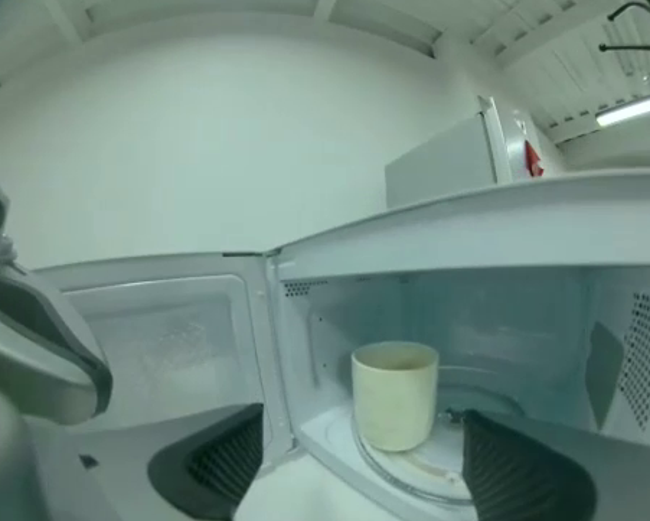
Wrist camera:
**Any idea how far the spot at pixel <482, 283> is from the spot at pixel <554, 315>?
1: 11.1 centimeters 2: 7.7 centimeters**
1

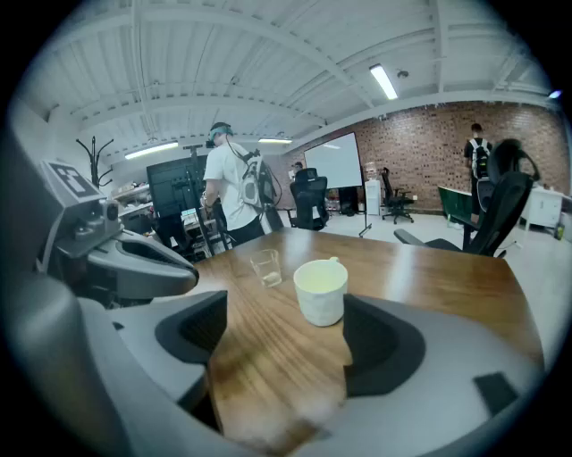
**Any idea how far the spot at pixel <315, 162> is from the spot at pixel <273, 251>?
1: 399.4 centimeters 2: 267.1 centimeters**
2

